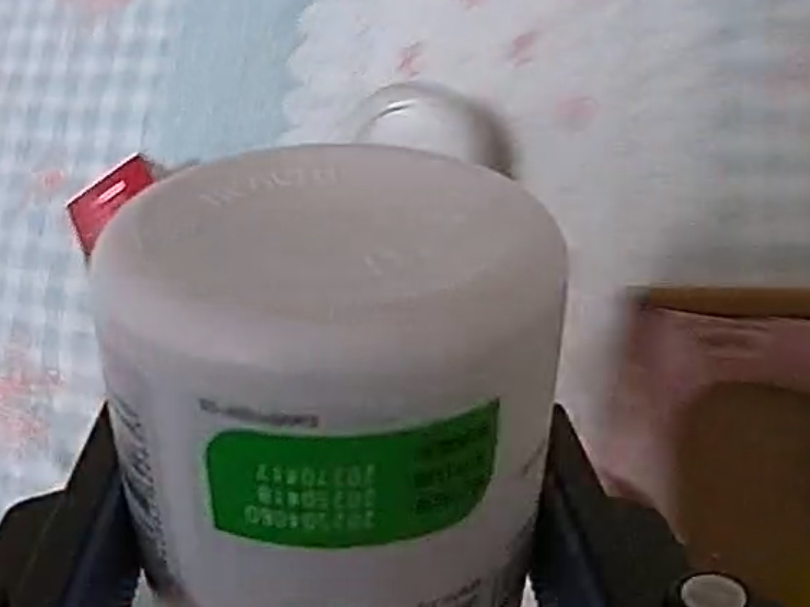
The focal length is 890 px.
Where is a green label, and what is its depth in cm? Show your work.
Location: (275, 488)
Edge pixels: (209, 497), (492, 467)
Size in pixels = √((492 − 209)² + (497 − 467)²) = 285 px
Actual size ≈ 2.7 cm
Distance = focal length × actual size / size in pixels = 890 × 2.7 / 285 = 8.4 cm
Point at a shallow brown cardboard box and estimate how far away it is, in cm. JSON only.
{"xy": [761, 455], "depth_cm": 24.1}
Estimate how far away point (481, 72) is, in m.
0.326
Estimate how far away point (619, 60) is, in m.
0.307
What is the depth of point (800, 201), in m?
0.269
